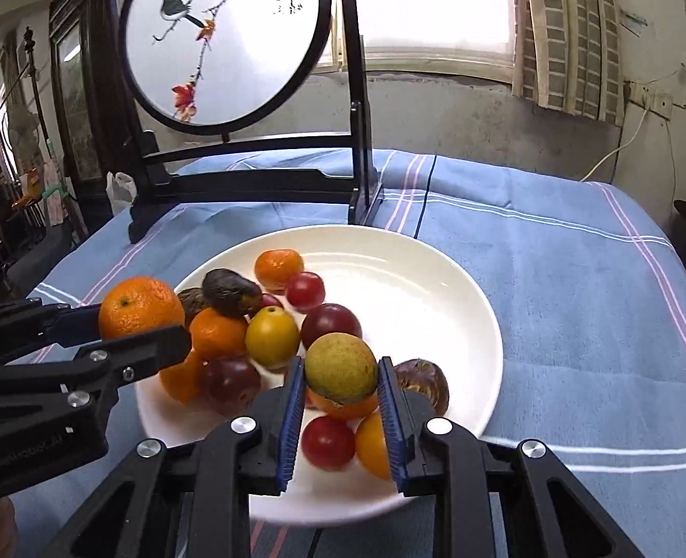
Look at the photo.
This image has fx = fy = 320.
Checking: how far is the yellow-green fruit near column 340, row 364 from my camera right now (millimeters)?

About 109mm from the camera.

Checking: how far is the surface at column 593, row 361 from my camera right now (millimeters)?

187mm.

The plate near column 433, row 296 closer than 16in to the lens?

yes

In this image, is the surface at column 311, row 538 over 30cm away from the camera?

no

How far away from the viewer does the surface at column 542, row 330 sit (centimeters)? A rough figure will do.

Maybe 22cm.

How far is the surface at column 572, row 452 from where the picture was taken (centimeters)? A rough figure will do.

14cm from the camera.

